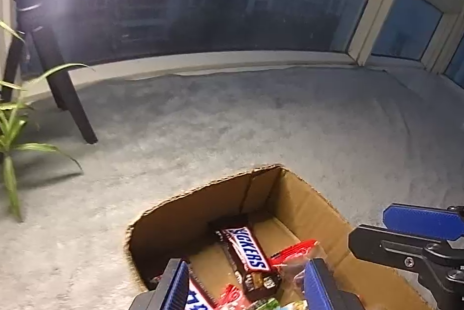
Set the gripper width for the dark brownish packet @ (259, 279): how wide is it?
1) 1 inch 2) 2 inches
1)
Which one is closer up, the dark brownish packet @ (259, 279) or the brown cardboard box?
1) the dark brownish packet 2) the brown cardboard box
1)
Based on this photo, what's the distance between the dark brownish packet @ (259, 279) and the brown cardboard box @ (287, 212)?
1) 3 inches 2) 7 inches
1)
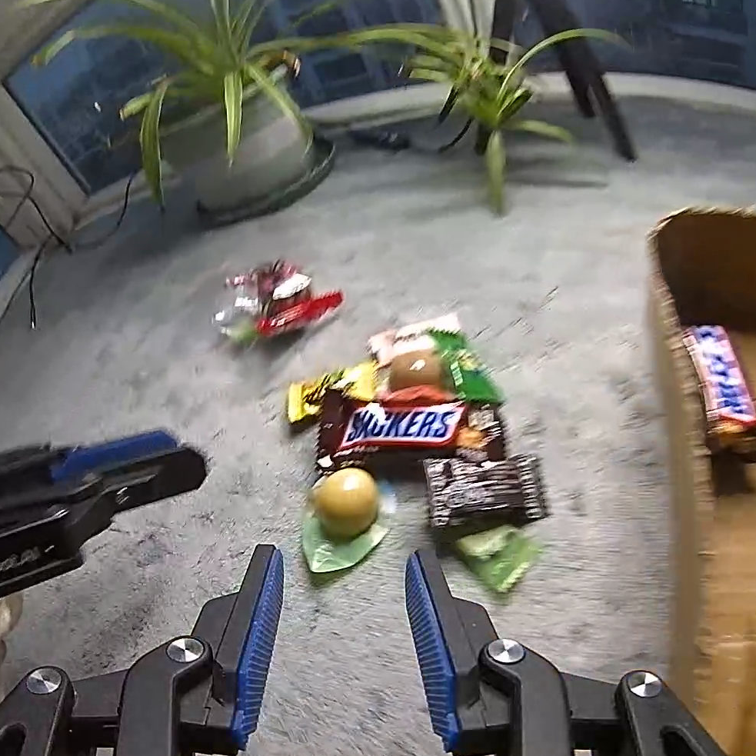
Set the gripper width for the golden ball @ (343, 497): how wide is it? No need to be exact.
1 inch
Which one is closer up, the large potted plant @ (249, 164) or the golden ball @ (343, 497)?
1) the golden ball 2) the large potted plant
1)
Based on this photo, what's the distance between the large potted plant @ (249, 164) and the golden ball @ (343, 497)?
1) 22 inches 2) 7 inches 3) 12 inches 4) 4 inches
3)
